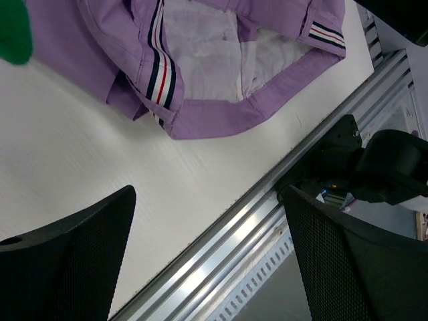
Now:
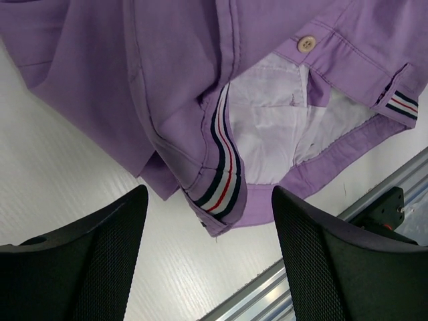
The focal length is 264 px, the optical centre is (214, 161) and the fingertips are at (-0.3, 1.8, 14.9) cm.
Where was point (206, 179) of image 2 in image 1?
[146, 69]
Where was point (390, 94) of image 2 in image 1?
[309, 24]
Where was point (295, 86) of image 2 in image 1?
[225, 26]
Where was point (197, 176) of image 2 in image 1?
[139, 67]
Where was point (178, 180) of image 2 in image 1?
[128, 75]
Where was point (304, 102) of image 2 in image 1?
[235, 38]
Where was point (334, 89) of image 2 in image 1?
[261, 27]
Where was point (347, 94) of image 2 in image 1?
[272, 29]
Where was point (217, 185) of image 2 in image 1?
[157, 74]
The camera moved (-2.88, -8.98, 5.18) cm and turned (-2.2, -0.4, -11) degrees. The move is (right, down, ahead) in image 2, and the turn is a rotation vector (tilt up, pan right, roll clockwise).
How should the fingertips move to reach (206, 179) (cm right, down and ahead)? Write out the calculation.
In image 1: (146, 69)
Lens distortion: small
Without the rotation = (146, 69) rotated by (2.2, 0.4, 11) degrees = (167, 46)
Disparity in y = 46 − 179 = -133 px
Pixels from centre = 46 − 161 = -115 px
Depth = (focal length × move down − pixels from centre × move ahead) / disparity = (264 × (-8.98) − (-115) × 5.18) / (-133) = (-2370.72 − (-595.7)) / (-133) = -1775.02 / (-133) = 13.3 cm
Right of the camera = (x − centre x) × depth / focal length = (206 − 214) × 13.3 / 264 = -0.4 cm
Down from the camera = (y − centre y) × depth / focal length = (179 − 161) × 13.3 / 264 = 0.9 cm
From the fingertips = (right, down, depth) − fingertips = (-0.4, 0.9, 13.3) − (-0.3, 1.8, 14.9) = (-0.1, -0.9, -1.6) cm
Between the fingers? no
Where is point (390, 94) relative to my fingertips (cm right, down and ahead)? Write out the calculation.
In image 1: (309, 24)
Lens distortion: small
Without the rotation = (309, 24) rotated by (2.2, 0.4, 11) degrees = (339, 32)
Disparity in y = 32 − 94 = -62 px
Pixels from centre = 32 − 161 = -129 px
Depth = (focal length × move down − pixels from centre × move ahead) / disparity = (264 × (-8.98) − (-129) × 5.18) / (-62) = (-2370.72 − (-668.22)) / (-62) = -1702.5 / (-62) = 27.5 cm
Right of the camera ≈ 18.7 cm
Down from the camera ≈ -7.1 cm
From the fingertips = (right, down, depth) − fingertips = (18.7, -7.1, 27.5) − (-0.3, 1.8, 14.9) = (19.0, -8.9, 12.6) cm
Between the fingers? no
